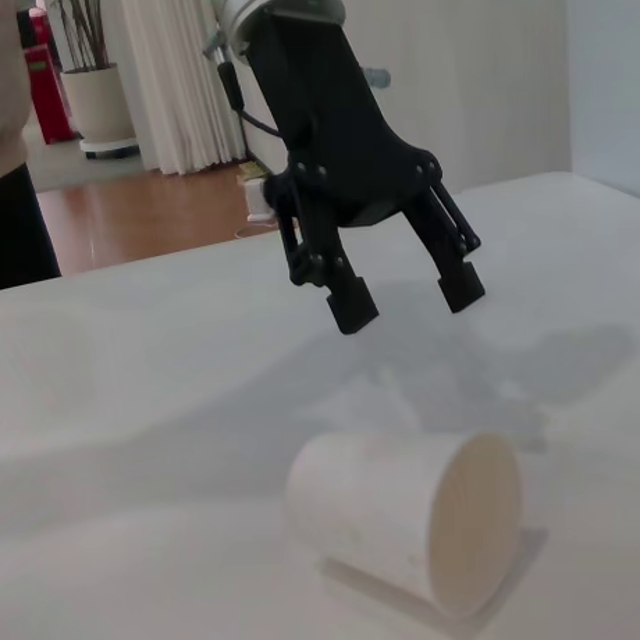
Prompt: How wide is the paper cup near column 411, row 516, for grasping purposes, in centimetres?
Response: 5.9 centimetres.

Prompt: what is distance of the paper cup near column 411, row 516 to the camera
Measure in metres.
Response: 0.311 metres.

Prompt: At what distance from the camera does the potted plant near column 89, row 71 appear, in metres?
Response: 3.730 metres.

